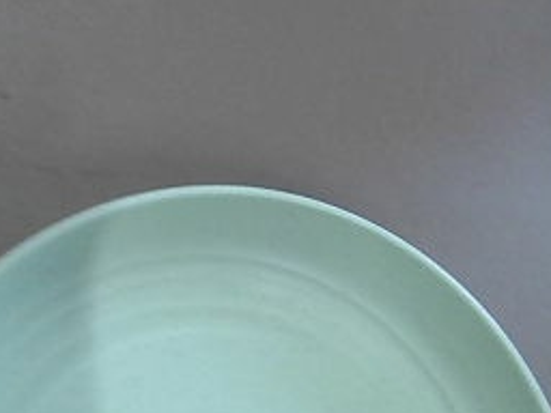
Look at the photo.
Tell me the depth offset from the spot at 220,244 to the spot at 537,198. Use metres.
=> How much farther the spot at 537,198 is than the spot at 220,244 from the camera: 0.085 m.
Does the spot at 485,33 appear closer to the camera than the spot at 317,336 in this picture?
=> no
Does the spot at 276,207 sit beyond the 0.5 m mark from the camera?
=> no
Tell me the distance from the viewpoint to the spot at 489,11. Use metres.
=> The camera depth at the spot at 489,11 is 0.398 m.
